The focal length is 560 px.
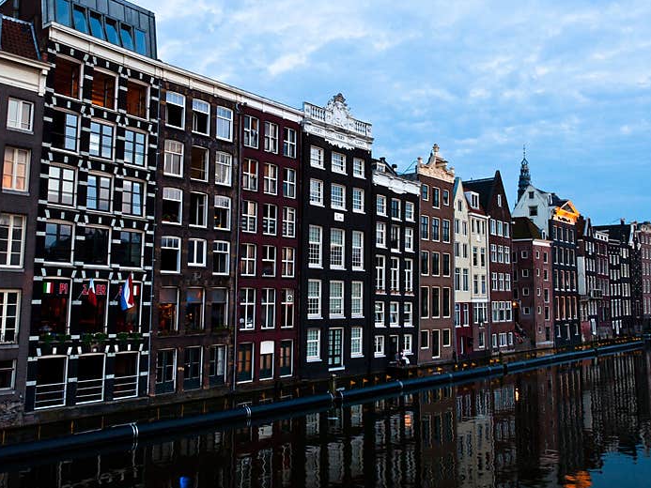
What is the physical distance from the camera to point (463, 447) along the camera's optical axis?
29253mm

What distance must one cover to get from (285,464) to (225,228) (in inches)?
948

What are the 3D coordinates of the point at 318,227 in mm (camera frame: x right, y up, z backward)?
(-605, 1564, -54131)

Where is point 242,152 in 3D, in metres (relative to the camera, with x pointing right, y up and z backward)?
(-6.88, 7.65, -47.91)

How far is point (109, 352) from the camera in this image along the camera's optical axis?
123 ft

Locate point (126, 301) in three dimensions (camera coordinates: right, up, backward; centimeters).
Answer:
(-1270, -371, -3670)

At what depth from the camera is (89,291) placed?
121 ft

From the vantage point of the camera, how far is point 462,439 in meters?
30.9

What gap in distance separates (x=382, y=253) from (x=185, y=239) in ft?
81.8

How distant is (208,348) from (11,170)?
59.1 feet

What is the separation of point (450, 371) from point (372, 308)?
1103 cm

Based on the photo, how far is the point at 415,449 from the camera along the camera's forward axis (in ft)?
94.1

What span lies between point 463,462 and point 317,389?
847 inches

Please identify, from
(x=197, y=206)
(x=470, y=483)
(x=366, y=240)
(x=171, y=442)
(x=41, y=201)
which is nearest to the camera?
(x=470, y=483)

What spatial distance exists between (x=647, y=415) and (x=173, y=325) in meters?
34.7

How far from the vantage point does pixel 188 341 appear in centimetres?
4231

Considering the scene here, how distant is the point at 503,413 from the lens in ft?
127

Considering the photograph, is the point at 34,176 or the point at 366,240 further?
the point at 366,240

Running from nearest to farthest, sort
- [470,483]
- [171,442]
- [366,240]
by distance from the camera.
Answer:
[470,483], [171,442], [366,240]

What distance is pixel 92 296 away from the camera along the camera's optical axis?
37.6 metres

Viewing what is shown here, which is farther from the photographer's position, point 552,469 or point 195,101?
point 195,101

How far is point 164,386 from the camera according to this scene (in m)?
40.6

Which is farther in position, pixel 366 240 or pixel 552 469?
pixel 366 240
